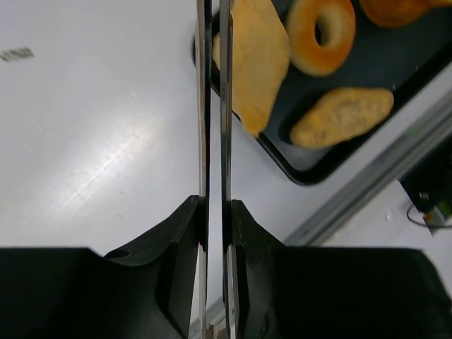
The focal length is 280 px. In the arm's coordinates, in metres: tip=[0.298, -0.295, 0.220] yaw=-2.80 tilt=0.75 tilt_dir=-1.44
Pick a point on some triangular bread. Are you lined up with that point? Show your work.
Triangular bread: pixel (257, 56)
Where the gripper would land, going straight down: (191, 160)
Error right in the picture ≈ 0.066 m
Error up in the picture ≈ 0.114 m
Picture right, in the arm's axes = (cos(yaw), sin(yaw)) = (cos(-2.80), sin(-2.80)) = (-0.942, -0.335)
Picture up, in the arm's axes = (-sin(yaw), cos(yaw)) = (0.335, -0.942)
Move = error right × picture right + error up × picture up = 0.066 × (-0.942, -0.335) + 0.114 × (0.335, -0.942) = (-0.024, -0.129) m
Target = tip + move = (0.298, -0.295) + (-0.024, -0.129) = (0.274, -0.424) m
Length of the move = √((-0.024)² + (-0.129)²) = 0.131 m
Lined up (within 0.02 m)? 0.131 ≥ 0.02, so no
